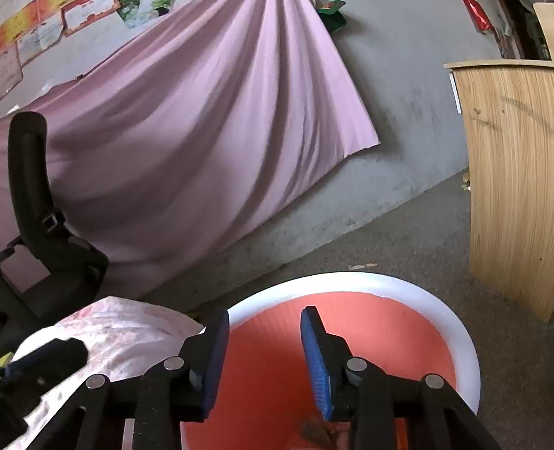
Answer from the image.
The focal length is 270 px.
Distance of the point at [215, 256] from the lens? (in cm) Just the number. 114.4
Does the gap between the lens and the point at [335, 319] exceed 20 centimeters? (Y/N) Y.
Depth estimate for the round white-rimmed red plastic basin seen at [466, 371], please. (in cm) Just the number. 13.9
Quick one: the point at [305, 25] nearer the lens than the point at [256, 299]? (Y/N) N.
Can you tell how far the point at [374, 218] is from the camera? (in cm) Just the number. 139.6
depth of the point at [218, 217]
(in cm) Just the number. 105.0
